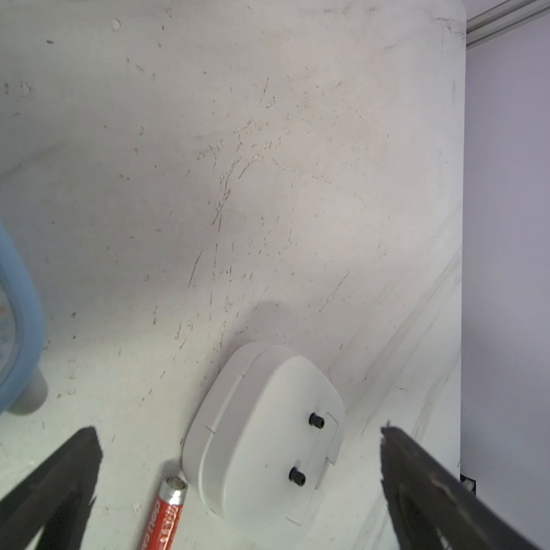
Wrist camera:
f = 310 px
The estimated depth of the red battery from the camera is 15.4 cm.
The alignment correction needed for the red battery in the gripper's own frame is 4.1 cm left and 9.0 cm down.
